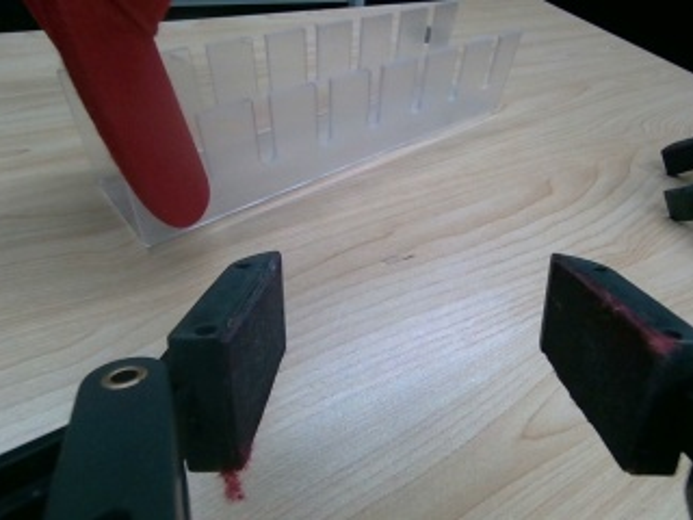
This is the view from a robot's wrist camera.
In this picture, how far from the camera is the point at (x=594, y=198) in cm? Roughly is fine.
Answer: It's roughly 31 cm from the lens.
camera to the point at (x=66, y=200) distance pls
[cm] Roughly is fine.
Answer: Roughly 26 cm.
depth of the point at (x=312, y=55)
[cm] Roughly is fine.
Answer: Estimated at 33 cm.
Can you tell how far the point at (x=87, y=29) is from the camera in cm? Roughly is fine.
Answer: I'd estimate 12 cm.
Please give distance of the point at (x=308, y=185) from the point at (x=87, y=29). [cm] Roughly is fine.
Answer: Around 18 cm, point to point.
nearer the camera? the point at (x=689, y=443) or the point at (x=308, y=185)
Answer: It's the point at (x=689, y=443).
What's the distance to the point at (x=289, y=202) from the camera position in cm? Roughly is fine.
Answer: Somewhere near 28 cm.
